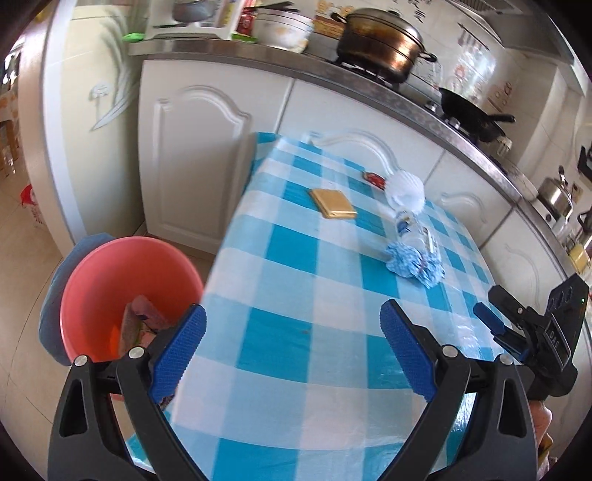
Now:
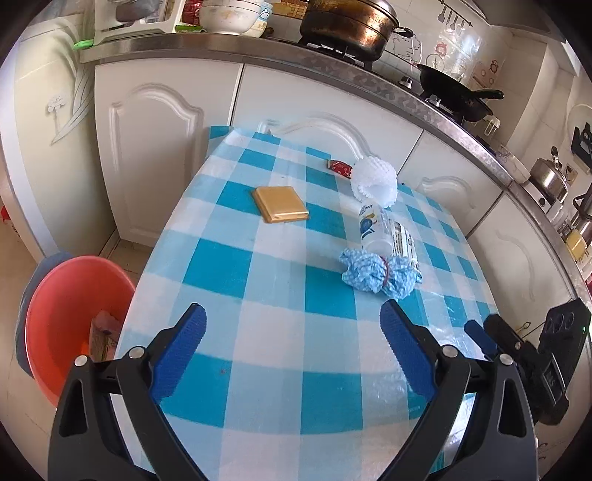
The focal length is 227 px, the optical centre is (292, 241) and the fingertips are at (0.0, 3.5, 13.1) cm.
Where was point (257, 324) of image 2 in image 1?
[329, 295]
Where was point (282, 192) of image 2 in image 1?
[334, 195]
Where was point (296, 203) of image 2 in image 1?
[346, 204]
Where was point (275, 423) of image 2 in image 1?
[348, 377]
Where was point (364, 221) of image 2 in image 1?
[401, 223]
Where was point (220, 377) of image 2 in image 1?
[303, 336]
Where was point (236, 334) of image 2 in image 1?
[313, 302]
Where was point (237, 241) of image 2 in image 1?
[305, 230]
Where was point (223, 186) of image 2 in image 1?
[284, 184]
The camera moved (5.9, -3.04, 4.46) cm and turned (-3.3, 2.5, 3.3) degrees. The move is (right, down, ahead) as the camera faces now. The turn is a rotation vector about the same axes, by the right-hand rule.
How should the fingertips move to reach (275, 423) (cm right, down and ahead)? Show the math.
In image 1: (348, 377)
Lens distortion: too large to triangulate
Depth by eye ≈ 12.7 cm
Right of the camera ≈ -1.3 cm
Down from the camera ≈ 13.4 cm
From the fingertips = (right, down, depth) - fingertips = (-1.3, 13.4, 12.7) - (0.0, 3.5, 13.1) = (-1.3, 9.9, -0.4) cm
Between the fingers? no
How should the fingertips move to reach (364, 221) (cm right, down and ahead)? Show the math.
In image 1: (401, 223)
Lens distortion: too large to triangulate
Depth by eye ≈ 28.3 cm
Right of the camera ≈ 9.3 cm
Down from the camera ≈ -2.6 cm
From the fingertips = (right, down, depth) - fingertips = (9.3, -2.6, 28.3) - (0.0, 3.5, 13.1) = (9.3, -6.1, 15.2) cm
Between the fingers? no
